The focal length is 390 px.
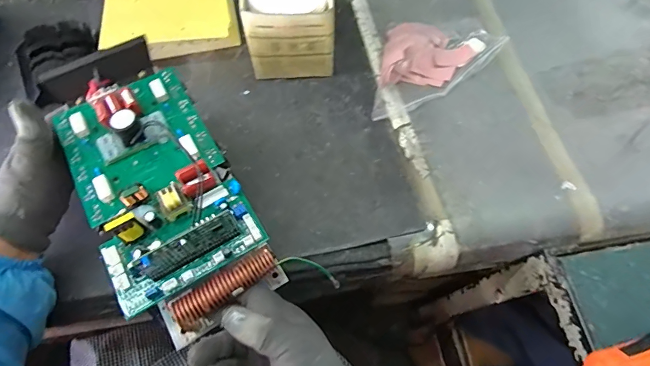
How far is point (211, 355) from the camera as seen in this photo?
0.334 metres

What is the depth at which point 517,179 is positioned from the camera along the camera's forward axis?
0.464 meters

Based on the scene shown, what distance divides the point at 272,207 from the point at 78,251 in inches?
8.47

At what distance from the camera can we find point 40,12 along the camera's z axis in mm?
584

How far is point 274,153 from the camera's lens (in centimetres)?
49.2

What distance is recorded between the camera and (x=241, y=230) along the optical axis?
33.9 centimetres

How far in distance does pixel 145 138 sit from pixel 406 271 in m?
0.305

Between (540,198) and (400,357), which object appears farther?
(400,357)

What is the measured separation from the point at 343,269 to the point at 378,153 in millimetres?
150

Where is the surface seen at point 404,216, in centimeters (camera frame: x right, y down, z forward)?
(8.9, 3.8, 43.9)

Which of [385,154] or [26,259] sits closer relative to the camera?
[26,259]

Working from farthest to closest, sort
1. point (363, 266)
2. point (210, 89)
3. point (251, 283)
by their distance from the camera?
point (210, 89)
point (363, 266)
point (251, 283)

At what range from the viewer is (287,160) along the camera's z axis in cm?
48.8

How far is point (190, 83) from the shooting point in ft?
1.773

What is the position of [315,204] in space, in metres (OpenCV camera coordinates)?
(-0.011, 0.025, 0.459)

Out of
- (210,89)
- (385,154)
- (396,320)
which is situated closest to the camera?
(385,154)

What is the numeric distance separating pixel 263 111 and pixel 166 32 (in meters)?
0.167

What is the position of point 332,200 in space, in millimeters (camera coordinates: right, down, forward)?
(9, 21, 460)

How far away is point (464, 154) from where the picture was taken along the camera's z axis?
0.485 meters

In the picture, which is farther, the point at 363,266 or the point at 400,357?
the point at 400,357

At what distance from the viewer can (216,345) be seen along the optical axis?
340 mm

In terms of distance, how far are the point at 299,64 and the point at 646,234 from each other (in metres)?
0.462

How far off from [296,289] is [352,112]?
0.237 m
